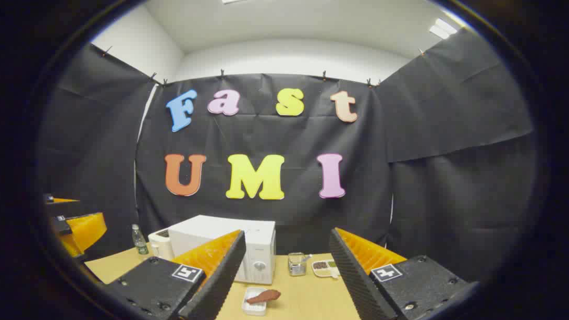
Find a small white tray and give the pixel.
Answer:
[254, 307]

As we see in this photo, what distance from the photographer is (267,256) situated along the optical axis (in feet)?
1.612

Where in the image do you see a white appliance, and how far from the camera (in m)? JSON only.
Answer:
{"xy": [160, 243], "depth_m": 0.436}

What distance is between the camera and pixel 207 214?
93.7 centimetres

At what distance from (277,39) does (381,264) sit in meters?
2.567

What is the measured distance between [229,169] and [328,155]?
0.640 metres

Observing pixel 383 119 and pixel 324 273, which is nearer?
pixel 324 273

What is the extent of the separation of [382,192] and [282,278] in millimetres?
863

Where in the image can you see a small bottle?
(138, 238)

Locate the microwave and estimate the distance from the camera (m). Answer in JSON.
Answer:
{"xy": [254, 254], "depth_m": 0.491}

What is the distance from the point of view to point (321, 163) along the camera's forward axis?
103.0cm

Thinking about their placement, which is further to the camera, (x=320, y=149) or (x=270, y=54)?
(x=270, y=54)

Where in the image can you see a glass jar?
(297, 264)

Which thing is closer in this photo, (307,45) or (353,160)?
(353,160)

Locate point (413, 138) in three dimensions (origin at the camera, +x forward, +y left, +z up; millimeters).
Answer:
(812, -808, 164)

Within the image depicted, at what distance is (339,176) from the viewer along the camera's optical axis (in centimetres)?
100.7

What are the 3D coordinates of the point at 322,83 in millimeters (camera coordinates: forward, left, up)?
(1203, -305, 703)

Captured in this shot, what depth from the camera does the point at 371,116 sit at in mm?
1122

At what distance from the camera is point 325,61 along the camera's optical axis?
1.603 metres

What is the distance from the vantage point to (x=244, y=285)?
46.8cm

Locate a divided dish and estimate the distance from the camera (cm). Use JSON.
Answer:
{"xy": [324, 268], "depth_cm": 62.2}

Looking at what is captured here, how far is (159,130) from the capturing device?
0.980 metres

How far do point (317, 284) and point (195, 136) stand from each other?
1.189 meters
